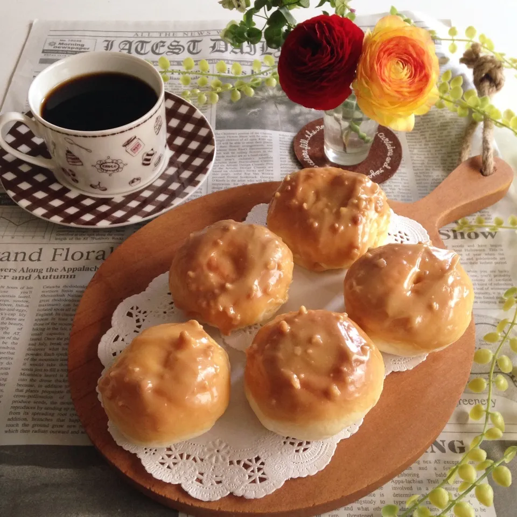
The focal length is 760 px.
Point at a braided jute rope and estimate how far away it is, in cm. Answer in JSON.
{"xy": [484, 86], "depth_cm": 55.4}
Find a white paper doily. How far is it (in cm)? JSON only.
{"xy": [238, 428], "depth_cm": 41.4}
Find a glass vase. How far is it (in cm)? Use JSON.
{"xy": [348, 133], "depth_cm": 52.1}
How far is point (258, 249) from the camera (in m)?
0.439
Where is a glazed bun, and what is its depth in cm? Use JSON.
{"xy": [312, 374], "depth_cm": 40.1}
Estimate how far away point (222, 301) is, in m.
0.429
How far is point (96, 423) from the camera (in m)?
0.417
